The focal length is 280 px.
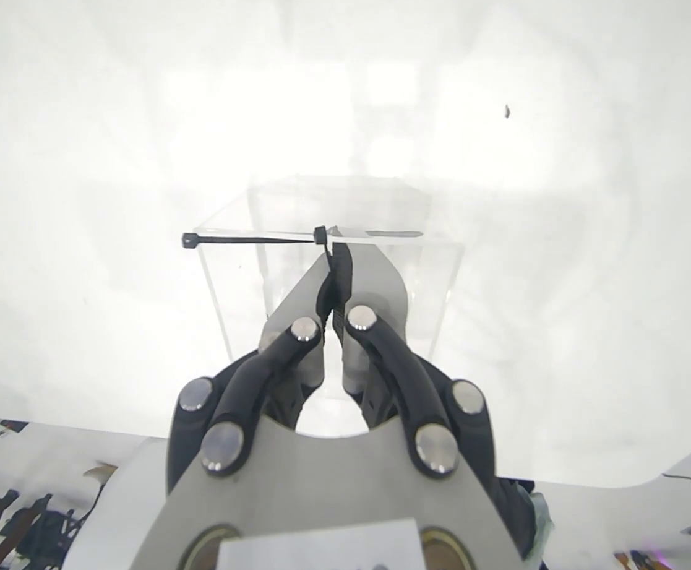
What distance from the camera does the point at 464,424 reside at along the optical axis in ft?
0.229

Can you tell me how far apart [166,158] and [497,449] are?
304 mm

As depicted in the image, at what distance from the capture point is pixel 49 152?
5.03 inches

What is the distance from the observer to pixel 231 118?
11.0 centimetres

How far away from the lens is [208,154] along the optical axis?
121 millimetres

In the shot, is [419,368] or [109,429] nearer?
[419,368]

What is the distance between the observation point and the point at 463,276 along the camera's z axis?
146 mm

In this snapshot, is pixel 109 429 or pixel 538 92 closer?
pixel 538 92

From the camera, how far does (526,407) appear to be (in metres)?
0.206

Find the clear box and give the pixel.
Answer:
(228, 304)

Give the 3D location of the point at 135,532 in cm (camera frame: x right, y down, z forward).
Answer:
(-28.6, 33.4, 43.3)

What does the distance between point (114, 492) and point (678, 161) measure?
699 mm

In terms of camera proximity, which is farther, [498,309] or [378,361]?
[498,309]

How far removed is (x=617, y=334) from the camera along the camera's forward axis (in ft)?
0.514

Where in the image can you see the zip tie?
[253,241]

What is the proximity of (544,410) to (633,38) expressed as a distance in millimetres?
216

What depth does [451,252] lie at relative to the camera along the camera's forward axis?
0.138 m

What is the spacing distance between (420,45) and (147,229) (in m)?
0.159

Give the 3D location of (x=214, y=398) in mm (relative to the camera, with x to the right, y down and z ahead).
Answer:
(-34, 28, 77)
